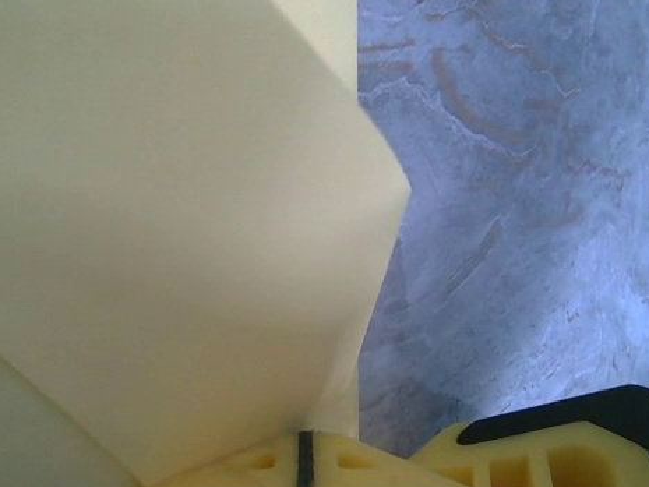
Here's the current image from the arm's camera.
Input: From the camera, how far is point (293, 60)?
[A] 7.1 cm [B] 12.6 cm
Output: [A] 7.1 cm
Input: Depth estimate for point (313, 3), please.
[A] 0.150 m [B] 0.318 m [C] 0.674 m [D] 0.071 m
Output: [D] 0.071 m
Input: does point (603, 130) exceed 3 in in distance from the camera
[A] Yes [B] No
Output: [A] Yes
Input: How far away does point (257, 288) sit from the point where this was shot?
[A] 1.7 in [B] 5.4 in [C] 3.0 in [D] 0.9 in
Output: [C] 3.0 in
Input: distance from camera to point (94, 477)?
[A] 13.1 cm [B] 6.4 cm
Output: [B] 6.4 cm
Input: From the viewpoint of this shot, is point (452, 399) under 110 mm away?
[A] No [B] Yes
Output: [A] No
